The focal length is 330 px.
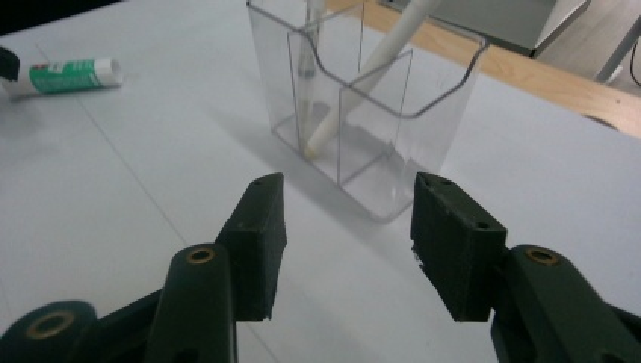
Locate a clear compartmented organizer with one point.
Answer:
(371, 114)

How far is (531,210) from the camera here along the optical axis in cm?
21.1

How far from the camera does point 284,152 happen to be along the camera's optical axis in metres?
0.252

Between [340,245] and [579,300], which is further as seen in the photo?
[340,245]

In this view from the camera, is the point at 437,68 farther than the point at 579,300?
Yes

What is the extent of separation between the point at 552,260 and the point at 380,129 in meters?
0.101

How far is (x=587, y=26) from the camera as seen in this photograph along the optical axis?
162.5 cm

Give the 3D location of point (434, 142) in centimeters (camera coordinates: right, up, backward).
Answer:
(6.3, 2.1, -17.9)

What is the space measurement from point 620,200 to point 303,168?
21.3cm

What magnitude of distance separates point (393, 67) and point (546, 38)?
1.639 metres

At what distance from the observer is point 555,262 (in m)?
0.067

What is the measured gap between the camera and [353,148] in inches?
7.27

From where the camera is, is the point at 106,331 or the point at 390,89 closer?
the point at 106,331

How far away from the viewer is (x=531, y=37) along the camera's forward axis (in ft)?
4.408

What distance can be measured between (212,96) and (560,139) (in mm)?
293

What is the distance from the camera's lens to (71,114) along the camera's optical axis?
291 millimetres

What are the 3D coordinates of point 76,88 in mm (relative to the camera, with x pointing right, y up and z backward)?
(-229, 88, -307)

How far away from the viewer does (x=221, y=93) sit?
1.002 ft
